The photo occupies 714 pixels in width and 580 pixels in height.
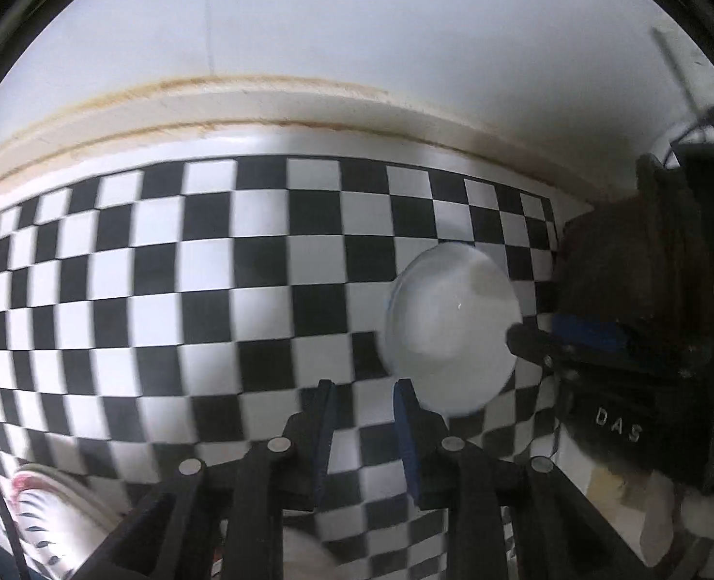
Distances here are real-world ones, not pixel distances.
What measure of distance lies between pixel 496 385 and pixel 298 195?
0.219 metres

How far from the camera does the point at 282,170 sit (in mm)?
233

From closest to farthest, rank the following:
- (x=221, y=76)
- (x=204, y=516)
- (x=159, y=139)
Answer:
1. (x=204, y=516)
2. (x=221, y=76)
3. (x=159, y=139)

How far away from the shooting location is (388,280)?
0.829 feet

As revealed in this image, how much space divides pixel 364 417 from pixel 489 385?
10.6cm

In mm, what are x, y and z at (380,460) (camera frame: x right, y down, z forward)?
(21, 151, 233)

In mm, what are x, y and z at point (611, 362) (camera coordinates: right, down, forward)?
(108, 28, 88)

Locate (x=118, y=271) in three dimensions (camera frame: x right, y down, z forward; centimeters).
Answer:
(-19.3, -1.9, 18.2)

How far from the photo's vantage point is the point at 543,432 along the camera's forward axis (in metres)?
0.301

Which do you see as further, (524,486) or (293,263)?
(293,263)

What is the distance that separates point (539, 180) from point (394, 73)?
267mm

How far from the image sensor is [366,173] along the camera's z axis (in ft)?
0.840

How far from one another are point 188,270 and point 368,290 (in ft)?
0.482

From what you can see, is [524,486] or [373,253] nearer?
[524,486]

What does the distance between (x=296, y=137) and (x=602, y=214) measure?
32.9 cm

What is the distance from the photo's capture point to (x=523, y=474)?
6.0 cm

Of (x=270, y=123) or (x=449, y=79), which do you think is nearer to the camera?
(x=449, y=79)

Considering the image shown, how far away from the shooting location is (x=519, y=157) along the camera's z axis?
0.296m

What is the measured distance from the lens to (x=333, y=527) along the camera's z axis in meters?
0.211

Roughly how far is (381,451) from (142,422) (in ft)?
0.688

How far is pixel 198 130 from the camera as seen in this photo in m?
0.211

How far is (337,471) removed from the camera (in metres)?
0.220

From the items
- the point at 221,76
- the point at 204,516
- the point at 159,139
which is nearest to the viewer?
the point at 204,516
